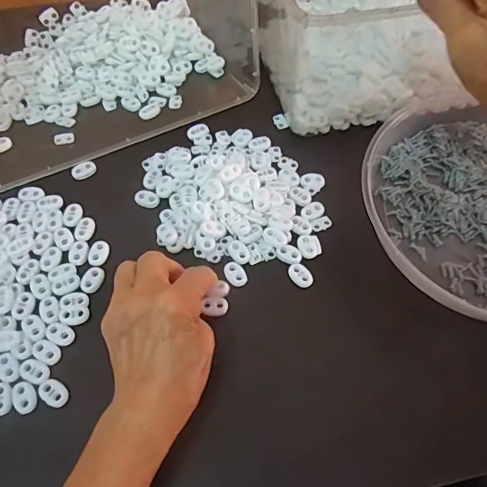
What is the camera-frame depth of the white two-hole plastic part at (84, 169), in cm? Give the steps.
Opposite edges: (72, 176), (96, 165)
Actual size across the view ≈ 2.5 cm
Apparent size = √((96 - 72)² + (176 - 165)²) = 26 px
Focal length ≈ 440 px
Distance from the camera = focal length × actual size / apparent size = 440 × 2.5 / 26 = 42.3 cm
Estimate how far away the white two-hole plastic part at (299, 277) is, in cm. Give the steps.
Opposite edges: (291, 265), (310, 286)
Actual size across the view ≈ 2.4 cm
Apparent size = √((310 - 291)² + (286 - 265)²) = 28 px
Distance from the camera = focal length × actual size / apparent size = 440 × 2.4 / 28 = 37.7 cm
